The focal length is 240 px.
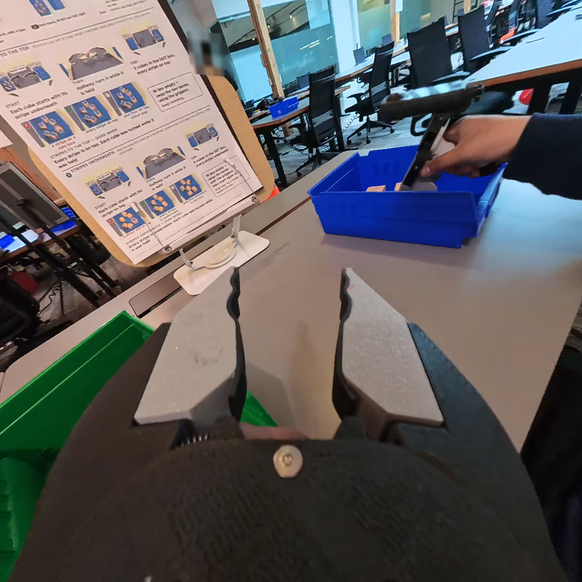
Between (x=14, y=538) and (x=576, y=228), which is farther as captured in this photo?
(x=576, y=228)

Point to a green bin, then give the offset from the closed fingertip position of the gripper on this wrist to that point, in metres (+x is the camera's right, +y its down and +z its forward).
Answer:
[47,393], offset (-0.309, 0.145, 0.158)

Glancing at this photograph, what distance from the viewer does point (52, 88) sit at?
0.341 m

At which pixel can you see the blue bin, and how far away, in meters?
(393, 214), 0.413 meters

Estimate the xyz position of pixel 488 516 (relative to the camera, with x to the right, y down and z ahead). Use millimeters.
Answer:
(36, 41, 45)

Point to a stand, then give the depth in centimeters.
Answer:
(126, 126), 38.5 centimeters

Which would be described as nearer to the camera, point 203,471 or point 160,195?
point 203,471

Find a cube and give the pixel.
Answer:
(376, 188)

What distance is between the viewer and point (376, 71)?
3102mm

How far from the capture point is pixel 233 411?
0.075 m

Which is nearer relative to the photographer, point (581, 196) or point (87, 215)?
point (581, 196)

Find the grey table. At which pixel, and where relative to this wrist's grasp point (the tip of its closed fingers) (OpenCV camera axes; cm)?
(441,299), offset (20.6, 2.6, 18.1)

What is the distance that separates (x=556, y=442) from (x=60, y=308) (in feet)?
11.103

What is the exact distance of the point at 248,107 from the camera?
13.744 ft

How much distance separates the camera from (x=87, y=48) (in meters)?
0.353

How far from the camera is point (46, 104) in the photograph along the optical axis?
0.340 metres

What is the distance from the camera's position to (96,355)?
34.4 cm

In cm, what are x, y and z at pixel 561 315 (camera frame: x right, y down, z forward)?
(30.0, 2.7, 27.1)

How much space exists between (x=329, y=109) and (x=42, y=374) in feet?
11.659

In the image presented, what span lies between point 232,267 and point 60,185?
16.26 inches

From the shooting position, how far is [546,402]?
333 millimetres

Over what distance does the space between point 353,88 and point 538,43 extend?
346.7 cm
